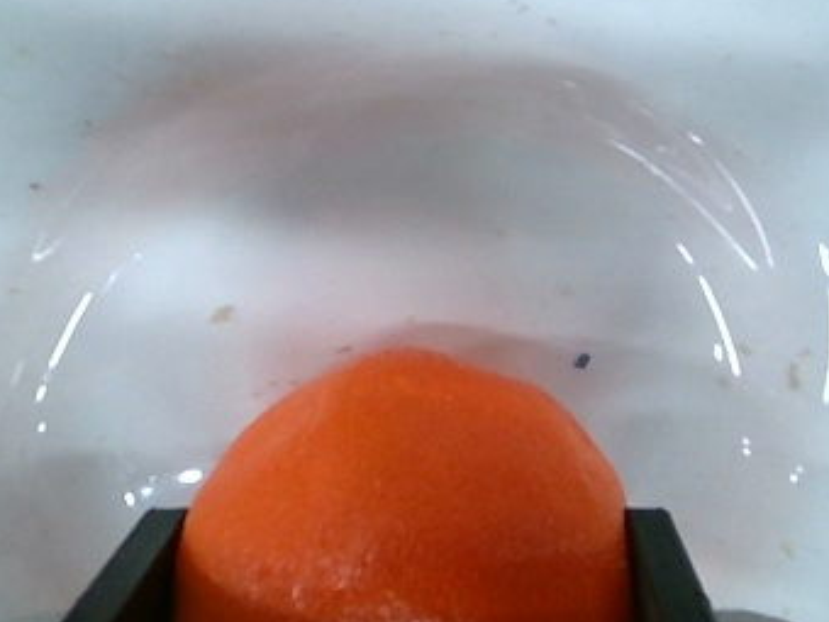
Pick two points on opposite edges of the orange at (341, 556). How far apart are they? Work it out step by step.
Real size ≈ 6.5 cm
Opposite edges: (181, 556), (627, 556)
Size in pixels = 627 − 181 = 446 px
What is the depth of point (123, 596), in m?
0.128
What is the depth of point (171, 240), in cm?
16.2
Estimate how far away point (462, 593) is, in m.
0.125
